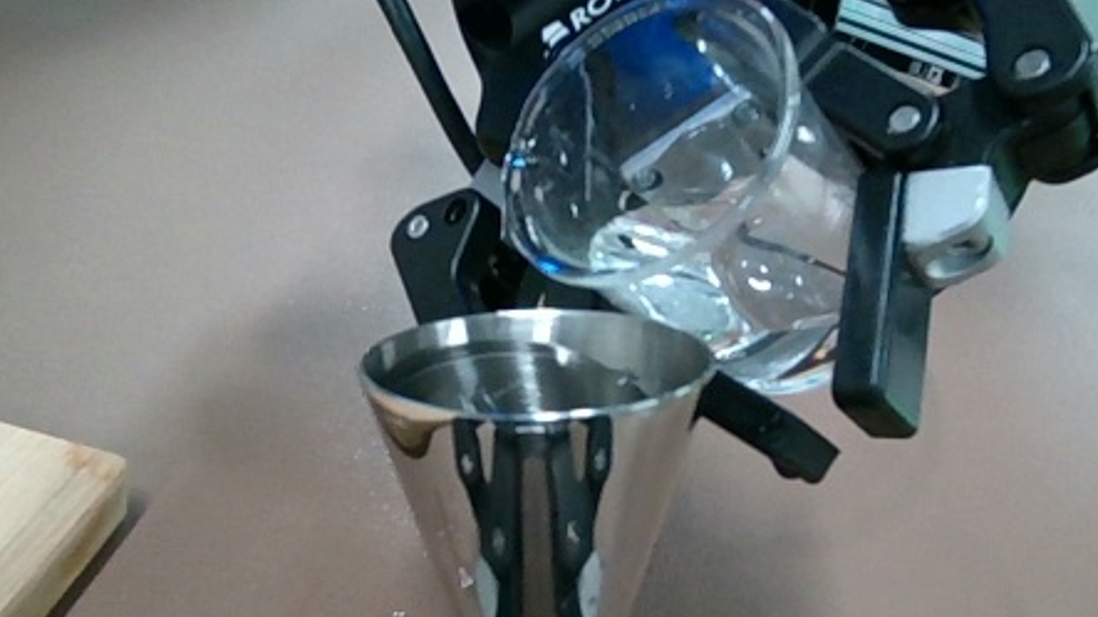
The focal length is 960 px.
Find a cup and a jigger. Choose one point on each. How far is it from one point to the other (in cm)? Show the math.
Cup: pixel (680, 177), depth ≈ 16.3 cm
Jigger: pixel (536, 427), depth ≈ 10.6 cm
Gap in the image plane ≈ 4.3 cm
Depth gap = 16.3 − 10.6 = 5.7 cm
Total distance = √(gap in the image plane² + depth gap²) = √(4.3² + 5.7²) = 7.1 cm
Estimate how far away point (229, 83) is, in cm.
51.5
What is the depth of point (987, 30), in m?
0.18
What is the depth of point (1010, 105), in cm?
17.3
